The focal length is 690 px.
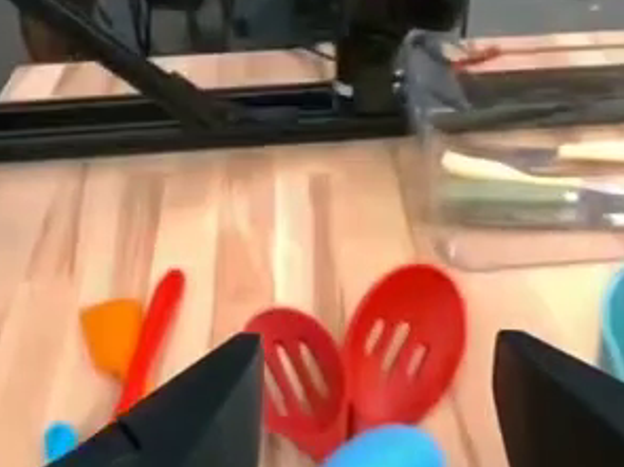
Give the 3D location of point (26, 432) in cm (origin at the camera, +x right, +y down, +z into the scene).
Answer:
(-16.0, 11.1, 38.6)

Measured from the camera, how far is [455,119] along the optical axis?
59.0cm

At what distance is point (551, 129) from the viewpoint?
23.61 inches

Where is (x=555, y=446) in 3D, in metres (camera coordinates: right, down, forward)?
(0.031, 0.027, 0.085)

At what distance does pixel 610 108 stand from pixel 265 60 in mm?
332

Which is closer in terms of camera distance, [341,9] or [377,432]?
[377,432]

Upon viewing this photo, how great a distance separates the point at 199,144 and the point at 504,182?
0.852 feet

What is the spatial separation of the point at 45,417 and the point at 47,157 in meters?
0.283

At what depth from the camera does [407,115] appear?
0.597 metres

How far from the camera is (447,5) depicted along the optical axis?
0.378 m

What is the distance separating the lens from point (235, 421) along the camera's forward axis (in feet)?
0.274

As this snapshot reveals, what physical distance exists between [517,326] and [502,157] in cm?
18.4

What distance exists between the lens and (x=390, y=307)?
1.291 ft

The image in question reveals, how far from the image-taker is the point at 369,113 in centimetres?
59.8

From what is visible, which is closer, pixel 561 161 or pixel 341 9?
pixel 341 9

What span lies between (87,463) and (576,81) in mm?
654

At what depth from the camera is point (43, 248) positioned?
511mm

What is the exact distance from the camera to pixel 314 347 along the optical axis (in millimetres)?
378

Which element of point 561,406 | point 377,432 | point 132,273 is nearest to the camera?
point 561,406

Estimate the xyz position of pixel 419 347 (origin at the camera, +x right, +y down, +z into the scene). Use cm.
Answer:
(6.3, 6.6, 39.6)

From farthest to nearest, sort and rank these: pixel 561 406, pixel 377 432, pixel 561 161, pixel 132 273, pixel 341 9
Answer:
pixel 561 161 → pixel 132 273 → pixel 341 9 → pixel 377 432 → pixel 561 406

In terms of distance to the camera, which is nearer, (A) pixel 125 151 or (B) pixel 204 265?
(B) pixel 204 265

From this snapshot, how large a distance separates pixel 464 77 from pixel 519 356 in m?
0.567
